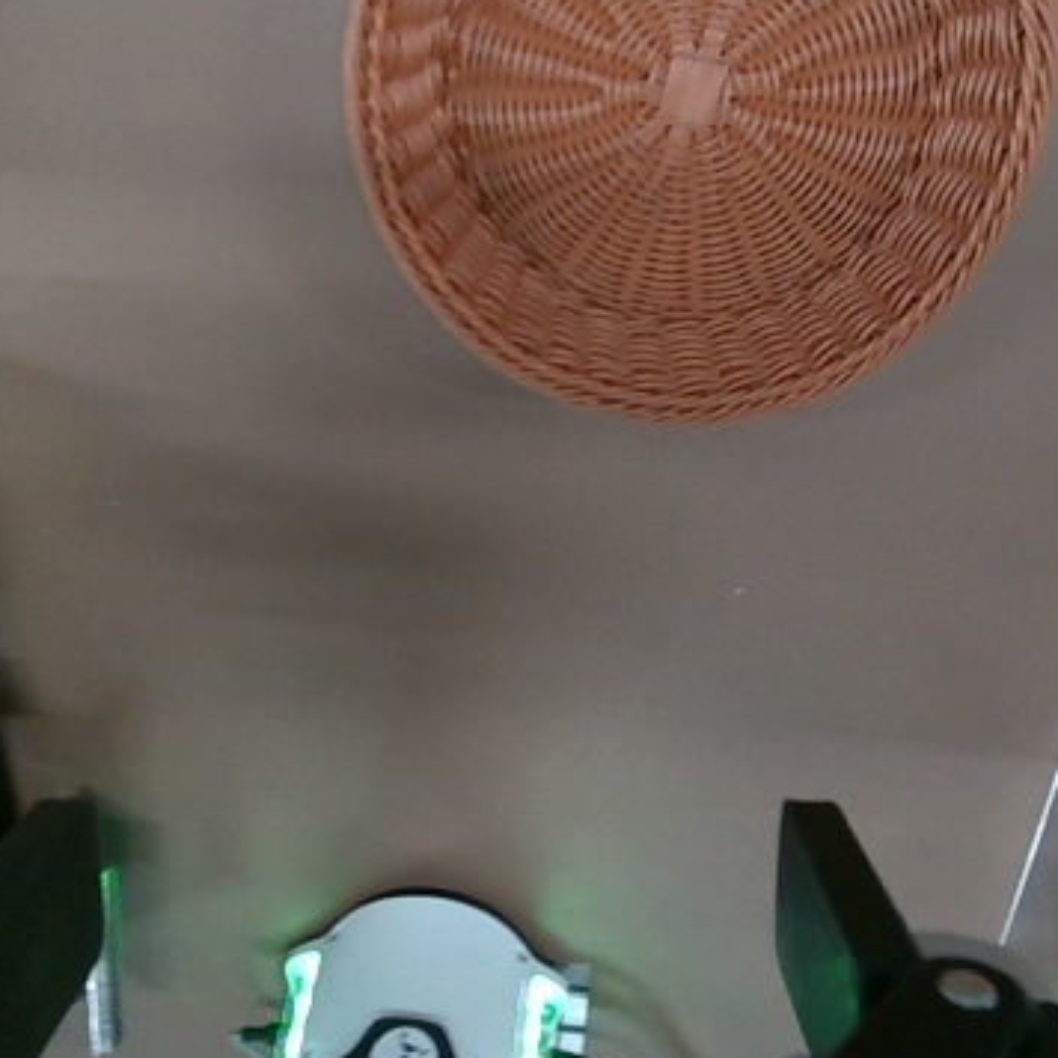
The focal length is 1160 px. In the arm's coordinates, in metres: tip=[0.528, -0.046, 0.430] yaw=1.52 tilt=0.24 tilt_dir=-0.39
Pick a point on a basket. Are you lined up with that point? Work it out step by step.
Basket: at (705, 63)
Going straight down, the gripper lands at: (574, 221)
Offset right in the image: about 0.059 m
Offset up in the image: about 0.071 m
Image right, in the arm's axes = (cos(yaw), sin(yaw)) = (cos(1.52), sin(1.52)) = (0.051, 0.999)
Image up, in the arm's axes = (-sin(yaw), cos(yaw)) = (-0.999, 0.051)
Move = offset right * image right + offset up * image up = 0.059 * (0.051, 0.999) + 0.071 * (-0.999, 0.051) = (-0.068, 0.063) m
New position = tip + move = (0.528, -0.046) + (-0.068, 0.063) = (0.460, 0.017) m
Distance to move = sqrt((-0.068)^2 + 0.063^2) = 0.093 m
Lined up (within 0.02 m)? 0.093 >= 0.02, so no
